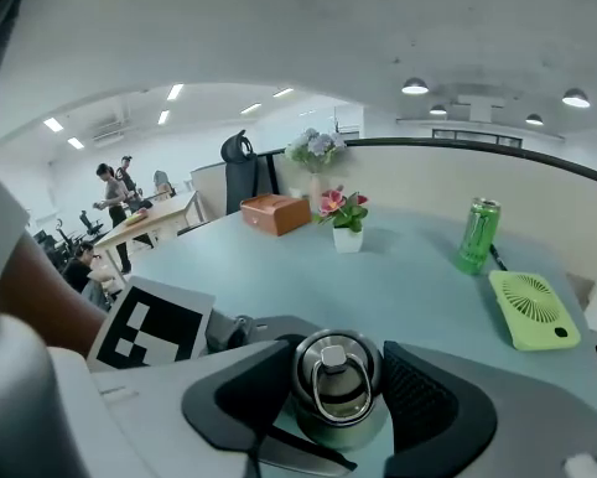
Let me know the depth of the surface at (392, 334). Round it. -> 22 centimetres
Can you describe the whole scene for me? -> A gripper with black fingers is at a pale blue table that has a brown box, potted flowers, a green can and a light green fan-like device on it. A low partition runs along the back of the table. Beyond it is a bright room with ceiling lights, where a few people are gathered around another table on the left.
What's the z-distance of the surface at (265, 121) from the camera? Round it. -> 510 centimetres
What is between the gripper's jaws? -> A container with a metal lid and loop handle
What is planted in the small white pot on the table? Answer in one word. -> Flowers
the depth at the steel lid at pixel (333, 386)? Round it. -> 7 centimetres
